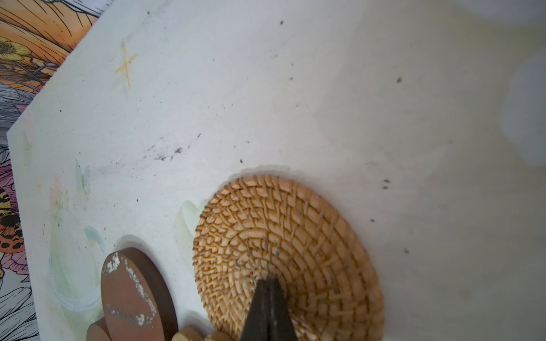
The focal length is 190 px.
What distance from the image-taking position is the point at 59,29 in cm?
20.2

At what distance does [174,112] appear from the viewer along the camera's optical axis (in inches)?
5.23

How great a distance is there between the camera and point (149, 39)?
5.52 inches

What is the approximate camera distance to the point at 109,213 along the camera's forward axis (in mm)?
199

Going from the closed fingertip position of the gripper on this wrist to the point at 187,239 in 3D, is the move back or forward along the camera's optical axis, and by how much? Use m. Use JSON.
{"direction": "forward", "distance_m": 0.043}

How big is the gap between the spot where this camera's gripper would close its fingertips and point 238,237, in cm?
2.8

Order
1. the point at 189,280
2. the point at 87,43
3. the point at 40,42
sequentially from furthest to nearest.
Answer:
1. the point at 40,42
2. the point at 87,43
3. the point at 189,280

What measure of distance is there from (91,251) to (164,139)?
0.661 ft

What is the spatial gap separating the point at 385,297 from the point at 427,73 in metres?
0.080

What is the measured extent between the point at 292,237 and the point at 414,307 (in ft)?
0.170

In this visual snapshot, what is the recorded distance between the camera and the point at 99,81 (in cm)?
18.6

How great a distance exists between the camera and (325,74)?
8.1 centimetres

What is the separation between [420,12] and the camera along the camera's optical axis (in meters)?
0.064

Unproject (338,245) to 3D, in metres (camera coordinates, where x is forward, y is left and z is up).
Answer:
(0.082, -0.030, -0.027)

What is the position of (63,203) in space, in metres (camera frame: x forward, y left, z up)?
(0.271, 0.291, -0.033)

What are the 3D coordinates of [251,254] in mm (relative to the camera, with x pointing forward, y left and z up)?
(103, 9, -38)

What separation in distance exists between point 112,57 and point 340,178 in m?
0.215

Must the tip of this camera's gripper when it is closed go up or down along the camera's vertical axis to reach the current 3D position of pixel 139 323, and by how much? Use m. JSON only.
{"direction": "down", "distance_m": 0.068}

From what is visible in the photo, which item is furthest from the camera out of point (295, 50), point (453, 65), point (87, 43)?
point (87, 43)

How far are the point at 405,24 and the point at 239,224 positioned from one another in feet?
0.346

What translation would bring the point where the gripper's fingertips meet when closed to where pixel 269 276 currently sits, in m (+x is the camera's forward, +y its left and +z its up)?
(0.003, 0.000, 0.003)

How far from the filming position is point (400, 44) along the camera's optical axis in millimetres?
68

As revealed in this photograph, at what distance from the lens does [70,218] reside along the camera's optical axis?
0.263 m

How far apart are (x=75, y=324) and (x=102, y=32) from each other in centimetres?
38.3

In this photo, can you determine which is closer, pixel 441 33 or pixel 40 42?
pixel 441 33

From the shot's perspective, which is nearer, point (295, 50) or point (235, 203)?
point (295, 50)
